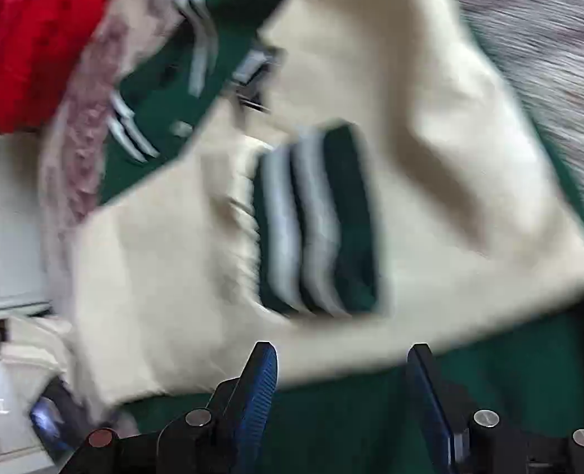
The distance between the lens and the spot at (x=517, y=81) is 15.8 centimeters.
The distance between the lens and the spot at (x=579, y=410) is 11.9 centimeters.
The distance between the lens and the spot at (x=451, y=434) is 6.3 centimeters.
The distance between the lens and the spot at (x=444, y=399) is 7.5 centimeters.
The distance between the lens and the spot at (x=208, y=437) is 7.0 centimeters.
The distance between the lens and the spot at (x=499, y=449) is 5.3 centimeters.
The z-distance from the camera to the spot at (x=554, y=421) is 12.6 centimeters.
